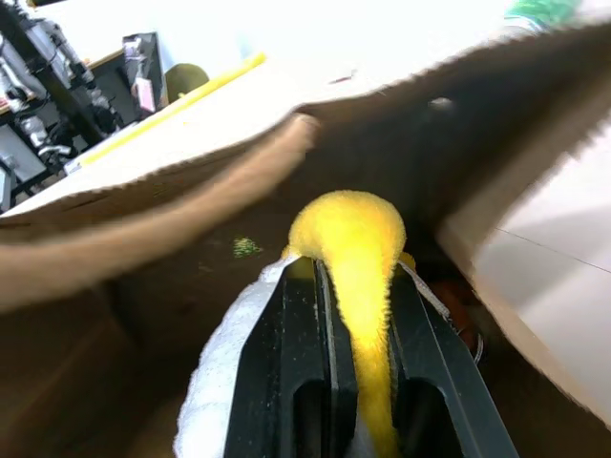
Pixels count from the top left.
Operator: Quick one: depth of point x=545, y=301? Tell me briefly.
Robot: 16.8cm or so.
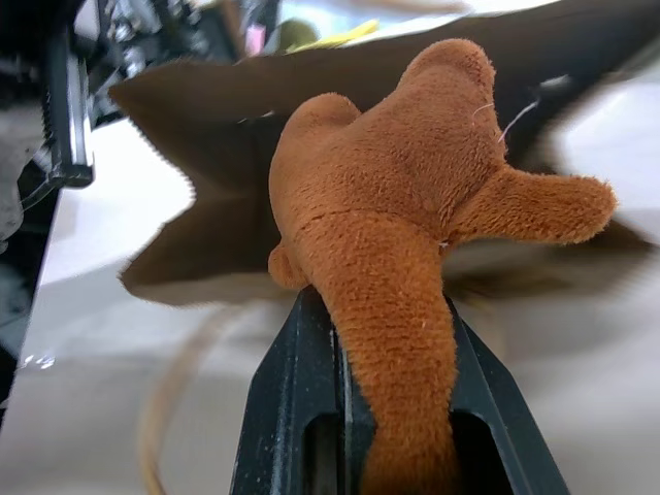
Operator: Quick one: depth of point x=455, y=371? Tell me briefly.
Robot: 6.1cm or so.
